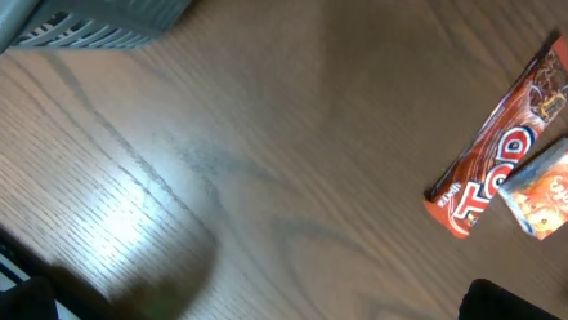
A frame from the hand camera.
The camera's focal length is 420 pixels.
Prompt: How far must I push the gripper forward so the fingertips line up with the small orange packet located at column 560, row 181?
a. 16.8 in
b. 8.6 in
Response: b. 8.6 in

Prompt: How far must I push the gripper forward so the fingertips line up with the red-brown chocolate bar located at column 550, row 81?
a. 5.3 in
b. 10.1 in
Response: b. 10.1 in

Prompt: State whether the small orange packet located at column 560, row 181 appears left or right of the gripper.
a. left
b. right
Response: b. right

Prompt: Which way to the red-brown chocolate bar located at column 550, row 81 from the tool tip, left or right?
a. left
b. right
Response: b. right

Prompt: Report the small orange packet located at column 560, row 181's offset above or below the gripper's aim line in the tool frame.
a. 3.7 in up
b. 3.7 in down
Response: b. 3.7 in down

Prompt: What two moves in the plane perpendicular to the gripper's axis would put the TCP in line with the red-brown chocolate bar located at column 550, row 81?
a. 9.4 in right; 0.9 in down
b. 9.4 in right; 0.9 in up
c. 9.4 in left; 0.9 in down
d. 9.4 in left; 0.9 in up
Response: a. 9.4 in right; 0.9 in down

